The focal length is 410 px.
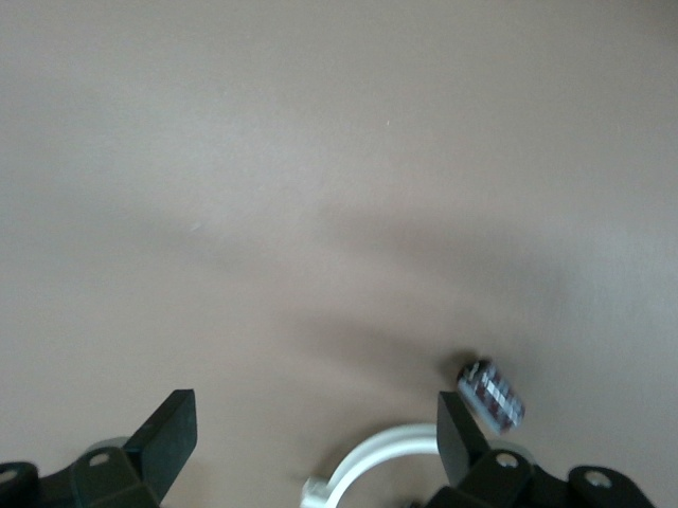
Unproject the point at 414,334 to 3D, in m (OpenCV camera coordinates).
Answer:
(0.057, 0.060, 0.322)

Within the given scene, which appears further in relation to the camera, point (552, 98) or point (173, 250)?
point (173, 250)

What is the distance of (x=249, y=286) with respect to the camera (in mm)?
326

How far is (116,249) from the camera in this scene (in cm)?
32.9

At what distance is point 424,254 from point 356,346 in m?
0.090

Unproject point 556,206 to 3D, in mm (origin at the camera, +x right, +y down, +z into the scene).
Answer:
(159, -38, 303)

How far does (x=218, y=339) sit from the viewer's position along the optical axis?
1.091ft

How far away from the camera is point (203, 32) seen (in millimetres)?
305

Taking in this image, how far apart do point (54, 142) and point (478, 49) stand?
0.332 meters

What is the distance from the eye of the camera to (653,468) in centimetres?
32.2

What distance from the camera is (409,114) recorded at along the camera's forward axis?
0.302 metres

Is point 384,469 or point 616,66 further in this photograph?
point 384,469

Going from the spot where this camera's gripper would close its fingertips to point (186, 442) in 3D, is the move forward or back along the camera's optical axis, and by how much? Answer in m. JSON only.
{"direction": "back", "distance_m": 0.022}

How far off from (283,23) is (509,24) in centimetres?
16.3

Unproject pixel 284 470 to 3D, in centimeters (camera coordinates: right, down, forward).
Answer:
(-4.9, 17.8, 34.3)

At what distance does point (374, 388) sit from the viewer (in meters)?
0.329

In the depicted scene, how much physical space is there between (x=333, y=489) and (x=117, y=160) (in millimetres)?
309

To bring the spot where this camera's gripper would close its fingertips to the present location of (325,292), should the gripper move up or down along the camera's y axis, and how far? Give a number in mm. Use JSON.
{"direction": "up", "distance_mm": 36}

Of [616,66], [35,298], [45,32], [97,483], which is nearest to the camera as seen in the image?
[97,483]

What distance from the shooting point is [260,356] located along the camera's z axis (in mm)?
332

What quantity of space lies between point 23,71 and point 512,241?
398mm

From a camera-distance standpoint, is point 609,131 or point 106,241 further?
point 106,241

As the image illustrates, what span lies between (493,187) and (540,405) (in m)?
0.176

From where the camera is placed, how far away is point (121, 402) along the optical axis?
13.57 inches

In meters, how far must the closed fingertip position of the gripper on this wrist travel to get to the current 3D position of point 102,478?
0.083

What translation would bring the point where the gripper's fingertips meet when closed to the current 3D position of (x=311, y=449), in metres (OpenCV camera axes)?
(-0.015, 0.096, 0.175)

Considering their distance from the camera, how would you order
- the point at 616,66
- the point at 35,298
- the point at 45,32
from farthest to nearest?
the point at 35,298 → the point at 45,32 → the point at 616,66
